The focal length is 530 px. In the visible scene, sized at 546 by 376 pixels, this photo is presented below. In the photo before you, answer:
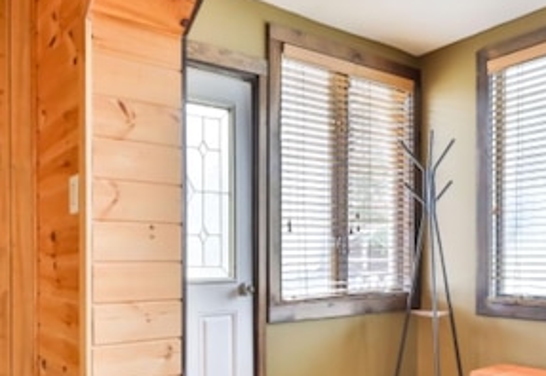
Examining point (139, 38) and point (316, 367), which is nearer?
point (139, 38)

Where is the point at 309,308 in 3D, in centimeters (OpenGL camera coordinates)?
(20, -75, -320)

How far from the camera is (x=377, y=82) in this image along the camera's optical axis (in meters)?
3.80

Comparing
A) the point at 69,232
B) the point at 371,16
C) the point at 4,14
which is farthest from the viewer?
the point at 371,16

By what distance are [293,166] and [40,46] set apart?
1.65 metres

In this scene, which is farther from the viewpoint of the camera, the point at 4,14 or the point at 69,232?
the point at 4,14

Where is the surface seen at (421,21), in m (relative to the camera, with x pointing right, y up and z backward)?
(0.87, 0.99, -3.56)

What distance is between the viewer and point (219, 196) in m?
2.94

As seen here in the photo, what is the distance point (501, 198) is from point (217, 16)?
82.3 inches

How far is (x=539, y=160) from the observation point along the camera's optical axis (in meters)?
3.44

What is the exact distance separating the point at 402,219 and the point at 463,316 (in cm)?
76

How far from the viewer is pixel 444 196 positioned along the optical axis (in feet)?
12.7

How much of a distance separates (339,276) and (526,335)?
1.15m

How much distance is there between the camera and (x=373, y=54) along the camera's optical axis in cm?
379

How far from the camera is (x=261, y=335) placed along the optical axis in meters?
2.94

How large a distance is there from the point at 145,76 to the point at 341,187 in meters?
1.97

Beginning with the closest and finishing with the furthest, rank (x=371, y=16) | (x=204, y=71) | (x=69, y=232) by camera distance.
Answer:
(x=69, y=232) < (x=204, y=71) < (x=371, y=16)

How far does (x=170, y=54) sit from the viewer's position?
181 centimetres

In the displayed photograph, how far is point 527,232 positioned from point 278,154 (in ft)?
5.25

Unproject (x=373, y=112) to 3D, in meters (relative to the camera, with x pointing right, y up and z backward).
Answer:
(0.64, 0.48, -3.77)

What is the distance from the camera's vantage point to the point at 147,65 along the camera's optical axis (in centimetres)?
175

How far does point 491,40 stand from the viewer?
146 inches

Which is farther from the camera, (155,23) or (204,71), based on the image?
(204,71)
